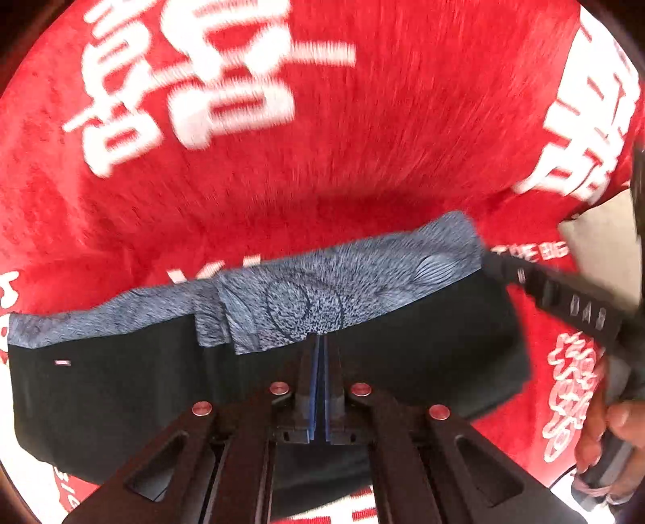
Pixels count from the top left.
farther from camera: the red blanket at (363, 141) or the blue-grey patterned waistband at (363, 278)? Probably the blue-grey patterned waistband.
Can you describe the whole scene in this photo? A dark folded garment with a grey-blue waistband lies on a red fabric printed with white characters. A black gripper reaches in from the bottom, and a hand holds a black device with white lettering at the right.
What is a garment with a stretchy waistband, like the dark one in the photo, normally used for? Wearing as clothing
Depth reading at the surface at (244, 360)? Depth: 15.5 centimeters.
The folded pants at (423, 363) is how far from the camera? The folded pants at (423, 363) sits about 15.3 centimeters away.
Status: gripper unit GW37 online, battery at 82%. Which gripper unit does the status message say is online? GW37
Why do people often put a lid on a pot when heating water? A lid keeps heat in, so the water boils sooner.
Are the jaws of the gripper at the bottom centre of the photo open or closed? The gripper's jaws are closed, with the two fingers together.
